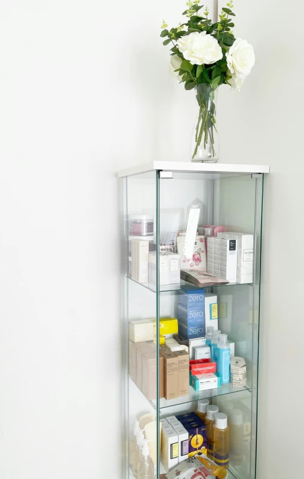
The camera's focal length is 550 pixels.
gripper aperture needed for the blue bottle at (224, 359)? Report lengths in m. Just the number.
0.04

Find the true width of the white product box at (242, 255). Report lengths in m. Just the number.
0.05

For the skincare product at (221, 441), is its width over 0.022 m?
yes

